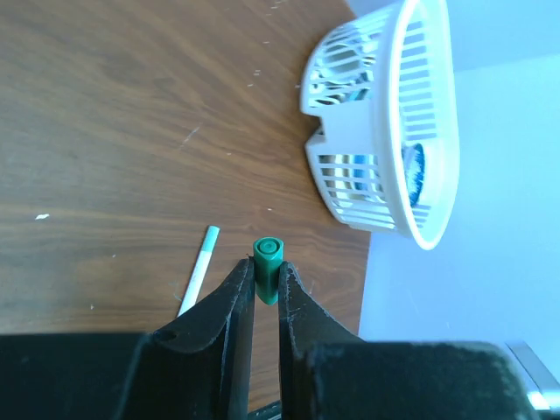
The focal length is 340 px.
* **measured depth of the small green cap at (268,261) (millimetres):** 133
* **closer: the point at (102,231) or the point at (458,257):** point at (102,231)
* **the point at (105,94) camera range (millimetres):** 293
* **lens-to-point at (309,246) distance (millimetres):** 569
